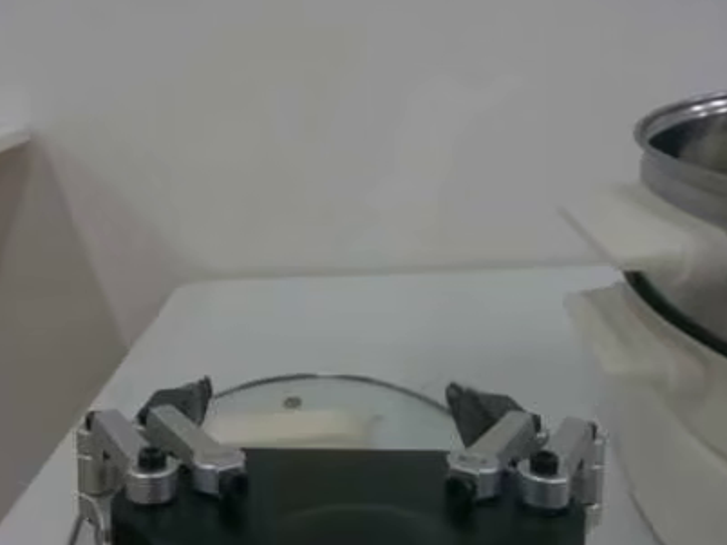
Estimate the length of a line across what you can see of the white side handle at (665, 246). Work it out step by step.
Actual span ≈ 7.7 cm
Edge pixels: (578, 199), (724, 279)
Span in pixels = sqrt((724 - 578)^2 + (279 - 199)^2) = 166 px
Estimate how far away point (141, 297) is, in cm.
76.2
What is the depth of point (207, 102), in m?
0.66
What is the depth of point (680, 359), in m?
0.26
